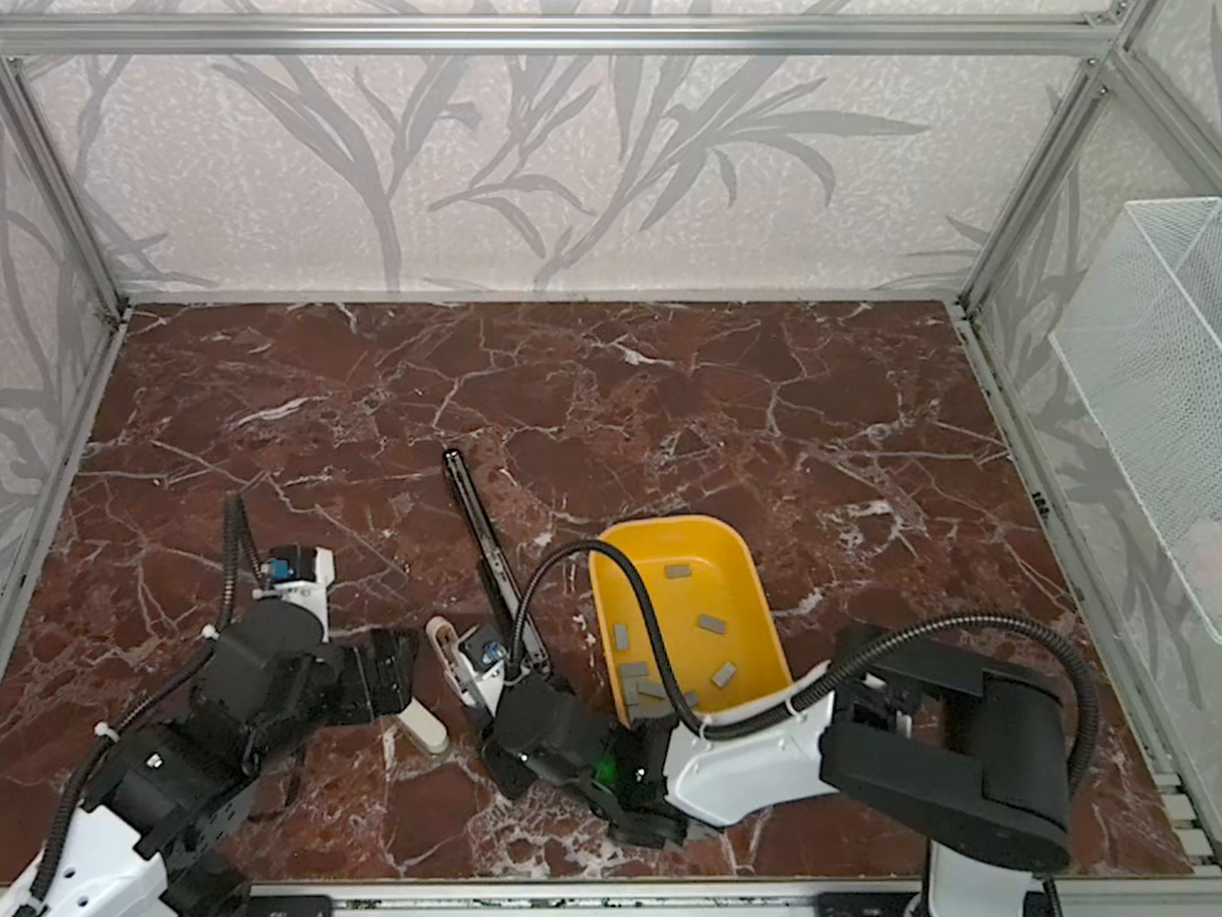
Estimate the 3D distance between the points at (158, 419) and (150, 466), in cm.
6.8
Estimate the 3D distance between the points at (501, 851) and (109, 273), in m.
0.87
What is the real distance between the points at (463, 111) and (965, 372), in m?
0.72
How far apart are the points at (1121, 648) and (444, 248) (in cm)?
91.3
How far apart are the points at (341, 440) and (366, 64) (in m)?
0.43
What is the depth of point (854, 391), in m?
1.15
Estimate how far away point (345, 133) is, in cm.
108.0
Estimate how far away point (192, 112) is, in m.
1.06
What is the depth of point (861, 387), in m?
1.16
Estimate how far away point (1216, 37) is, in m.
0.87
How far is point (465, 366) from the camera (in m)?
1.17
